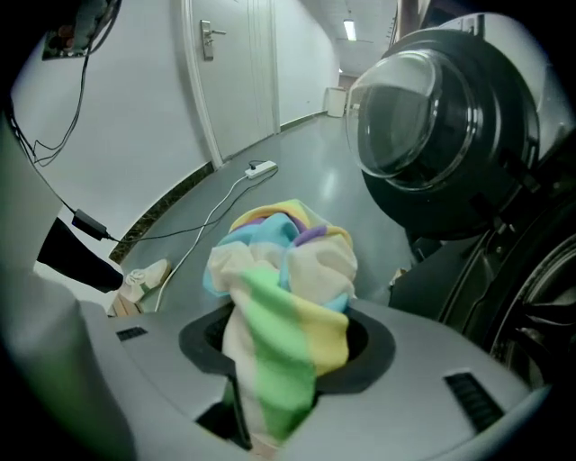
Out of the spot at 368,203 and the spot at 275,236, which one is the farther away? The spot at 368,203
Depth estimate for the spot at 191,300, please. Roughly 395 millimeters
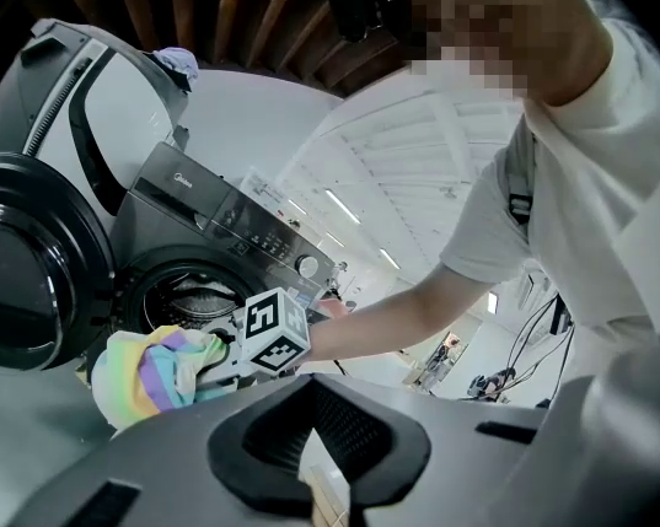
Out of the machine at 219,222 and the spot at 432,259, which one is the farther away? The spot at 432,259
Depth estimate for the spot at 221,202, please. Roughly 371 millimeters
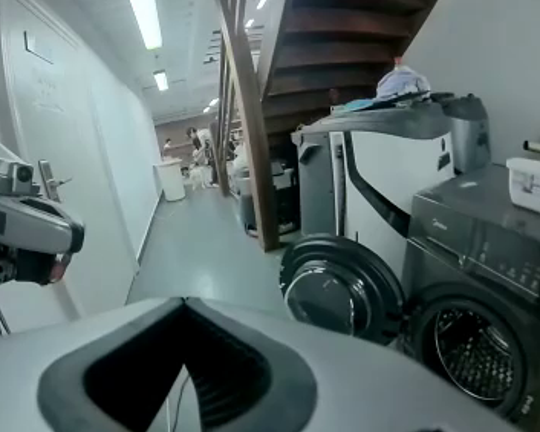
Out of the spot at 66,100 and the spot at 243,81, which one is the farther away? The spot at 243,81
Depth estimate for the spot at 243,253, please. Roughly 2163 millimeters
